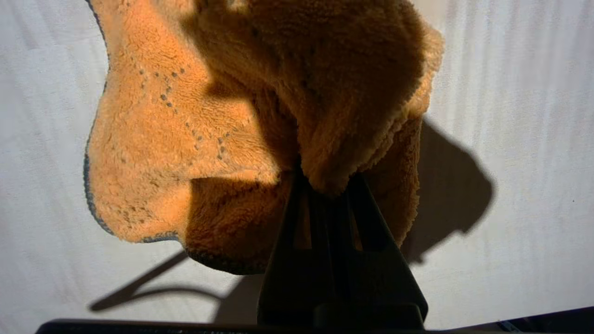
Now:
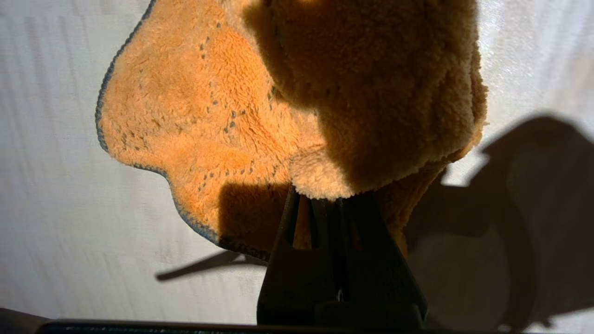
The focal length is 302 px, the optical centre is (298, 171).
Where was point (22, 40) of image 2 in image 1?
out of view
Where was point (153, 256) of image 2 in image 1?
[50, 304]
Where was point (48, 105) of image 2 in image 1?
out of view
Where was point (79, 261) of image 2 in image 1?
out of view
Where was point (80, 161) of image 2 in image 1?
out of view
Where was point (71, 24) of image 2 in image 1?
out of view
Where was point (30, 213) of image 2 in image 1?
out of view
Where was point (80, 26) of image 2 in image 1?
out of view
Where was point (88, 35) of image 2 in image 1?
out of view
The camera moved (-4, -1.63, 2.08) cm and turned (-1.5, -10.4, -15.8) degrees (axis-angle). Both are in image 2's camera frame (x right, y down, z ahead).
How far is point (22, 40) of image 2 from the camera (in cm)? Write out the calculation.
In image 1: out of view, so can't triangulate
Depth by eye ≈ 15.1 cm
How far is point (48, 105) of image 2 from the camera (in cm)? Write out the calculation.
In image 1: out of view, so can't triangulate
Depth by eye ≈ 16.1 cm
